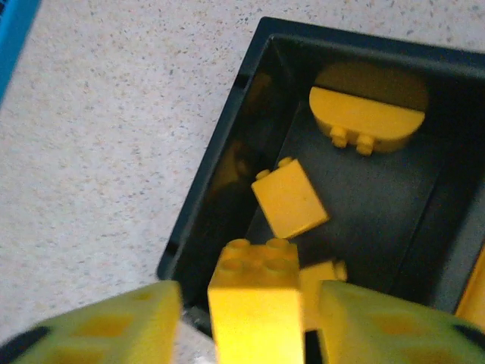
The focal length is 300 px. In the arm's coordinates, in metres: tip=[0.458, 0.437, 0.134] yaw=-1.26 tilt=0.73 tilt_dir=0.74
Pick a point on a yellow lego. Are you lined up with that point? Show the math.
Yellow lego: at (256, 296)
Spot straight below the gripper: (248, 295)
Gap right in the picture ≈ 0.003 m
Gap up in the picture ≈ 0.000 m
Picture right, in the arm's axes = (cos(yaw), sin(yaw)) = (cos(-1.26), sin(-1.26)) = (0.306, -0.952)
Picture up, in the arm's axes = (-sin(yaw), cos(yaw)) = (0.952, 0.306)
Move = gap right × picture right + gap up × picture up = 0.003 × (0.306, -0.952) + 0.000 × (0.952, 0.306) = (0.001, -0.003) m
Goal = tip + move = (0.458, 0.437) + (0.001, -0.003) = (0.459, 0.434) m
Distance to move = √(0.001² + (-0.003)²) = 0.003 m
Lined up (within 0.02 m)? 0.003 < 0.02, so yes
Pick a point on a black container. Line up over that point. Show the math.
Black container: at (341, 39)
Spot straight below the gripper: (248, 295)
Gap right in the picture ≈ 0.033 m
Gap up in the picture ≈ 0.104 m
Picture right, in the arm's axes = (cos(yaw), sin(yaw)) = (cos(-1.26), sin(-1.26)) = (0.306, -0.952)
Picture up, in the arm's axes = (-sin(yaw), cos(yaw)) = (0.952, 0.306)
Move = gap right × picture right + gap up × picture up = 0.033 × (0.306, -0.952) + 0.104 × (0.952, 0.306) = (0.109, 0.000) m
Goal = tip + move = (0.458, 0.437) + (0.109, 0.000) = (0.567, 0.437) m
Distance to move = √(0.109² + 0.000²) = 0.109 m
Lined up before the move (within 0.02 m)? 0.109 ≥ 0.02, so no
